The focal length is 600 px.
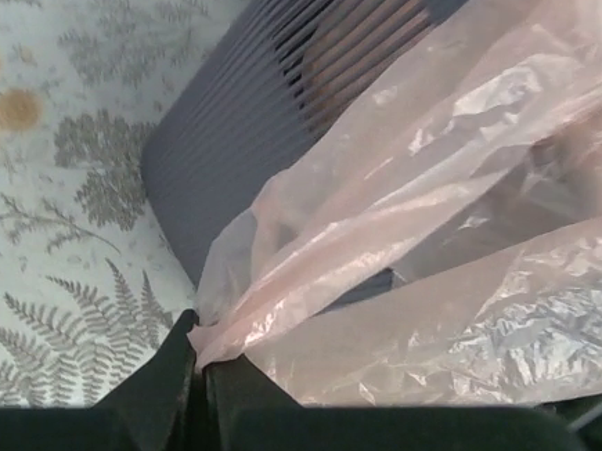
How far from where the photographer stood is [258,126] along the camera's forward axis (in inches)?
11.52

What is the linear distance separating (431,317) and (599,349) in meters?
0.05

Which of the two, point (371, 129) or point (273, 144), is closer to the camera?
point (371, 129)

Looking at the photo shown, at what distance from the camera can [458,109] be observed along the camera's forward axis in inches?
5.60

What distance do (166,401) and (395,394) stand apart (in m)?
0.09

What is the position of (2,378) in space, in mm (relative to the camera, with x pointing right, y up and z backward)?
(-183, -94, -339)

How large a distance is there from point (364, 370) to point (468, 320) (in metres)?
0.03

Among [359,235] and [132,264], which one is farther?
[132,264]

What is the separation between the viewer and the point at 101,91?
1.397 ft

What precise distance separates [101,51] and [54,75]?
0.04 meters

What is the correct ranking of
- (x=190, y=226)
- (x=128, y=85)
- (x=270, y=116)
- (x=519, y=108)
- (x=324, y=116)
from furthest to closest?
(x=128, y=85)
(x=190, y=226)
(x=270, y=116)
(x=324, y=116)
(x=519, y=108)

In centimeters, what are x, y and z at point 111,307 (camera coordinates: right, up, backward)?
(-12.9, -5.6, -39.1)

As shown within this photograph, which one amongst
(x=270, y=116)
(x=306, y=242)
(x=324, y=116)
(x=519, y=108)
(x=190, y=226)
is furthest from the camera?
(x=190, y=226)

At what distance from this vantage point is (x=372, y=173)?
0.14 metres

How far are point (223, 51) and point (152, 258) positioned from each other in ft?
0.56

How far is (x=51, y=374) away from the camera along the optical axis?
1.173 ft

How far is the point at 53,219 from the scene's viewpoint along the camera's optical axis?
0.38 m

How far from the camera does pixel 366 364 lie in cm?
15.1

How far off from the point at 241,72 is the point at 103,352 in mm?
209

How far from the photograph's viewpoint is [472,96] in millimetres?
144

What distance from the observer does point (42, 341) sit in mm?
359

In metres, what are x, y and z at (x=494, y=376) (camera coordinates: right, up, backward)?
(0.049, -0.039, -0.162)

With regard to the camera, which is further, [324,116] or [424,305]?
[324,116]
